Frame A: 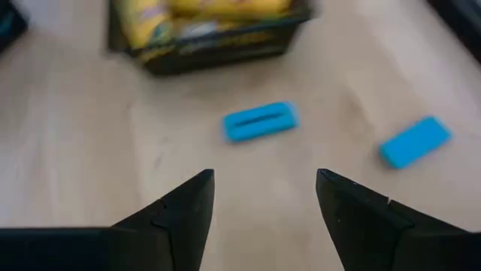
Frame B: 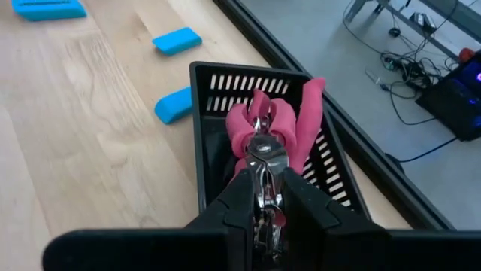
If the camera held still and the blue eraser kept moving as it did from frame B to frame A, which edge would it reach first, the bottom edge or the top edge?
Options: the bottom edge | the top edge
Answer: the bottom edge
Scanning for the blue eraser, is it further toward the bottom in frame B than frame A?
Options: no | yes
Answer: no
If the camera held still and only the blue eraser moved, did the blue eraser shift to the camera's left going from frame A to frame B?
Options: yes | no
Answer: yes
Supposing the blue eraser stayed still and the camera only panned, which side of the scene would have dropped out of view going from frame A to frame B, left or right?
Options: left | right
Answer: left
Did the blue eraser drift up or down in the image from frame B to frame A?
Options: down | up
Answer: down
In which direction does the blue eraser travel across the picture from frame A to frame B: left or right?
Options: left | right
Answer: left
